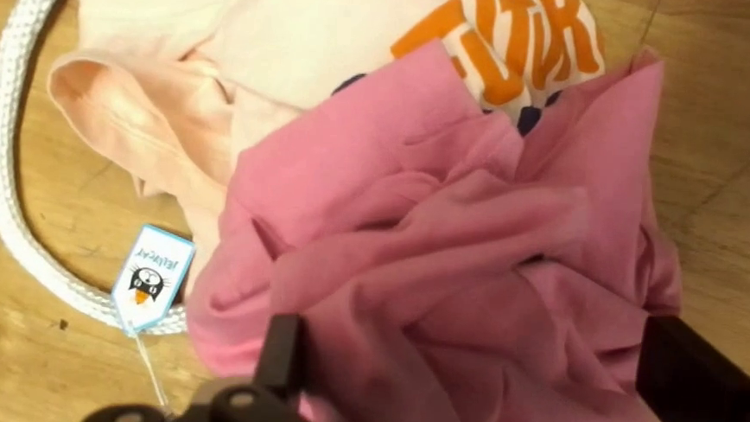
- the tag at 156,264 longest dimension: 5.3 centimetres.
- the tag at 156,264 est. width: 3.2 centimetres.
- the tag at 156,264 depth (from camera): 31.8 centimetres.
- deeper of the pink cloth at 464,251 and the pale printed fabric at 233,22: The pale printed fabric.
